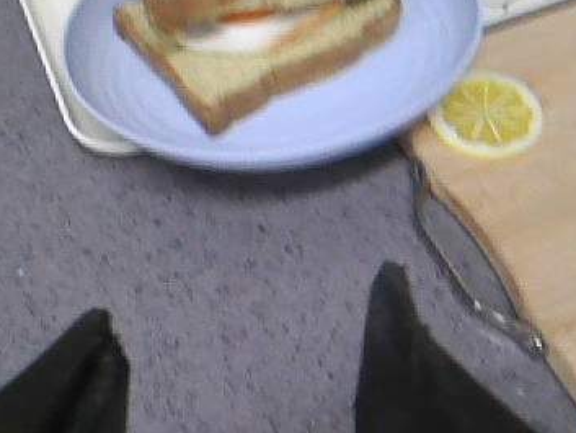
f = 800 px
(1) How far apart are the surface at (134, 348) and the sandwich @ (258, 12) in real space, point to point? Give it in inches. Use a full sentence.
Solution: The vector from the surface at (134, 348) to the sandwich @ (258, 12) has a length of 7.2 inches.
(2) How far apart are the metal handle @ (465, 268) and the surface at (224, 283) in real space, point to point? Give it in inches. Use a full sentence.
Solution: The vector from the metal handle @ (465, 268) to the surface at (224, 283) has a length of 4.5 inches.
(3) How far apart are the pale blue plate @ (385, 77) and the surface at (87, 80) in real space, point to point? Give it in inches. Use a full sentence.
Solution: The vector from the pale blue plate @ (385, 77) to the surface at (87, 80) has a length of 6.3 inches.
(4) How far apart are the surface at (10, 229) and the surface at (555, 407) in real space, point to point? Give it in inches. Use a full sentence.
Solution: The vector from the surface at (10, 229) to the surface at (555, 407) has a length of 10.7 inches.
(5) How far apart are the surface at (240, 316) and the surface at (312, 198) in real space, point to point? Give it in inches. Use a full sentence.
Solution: The vector from the surface at (240, 316) to the surface at (312, 198) has a length of 3.0 inches.
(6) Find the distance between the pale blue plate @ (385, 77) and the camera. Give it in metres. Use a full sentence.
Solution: The pale blue plate @ (385, 77) is at a depth of 0.423 metres.
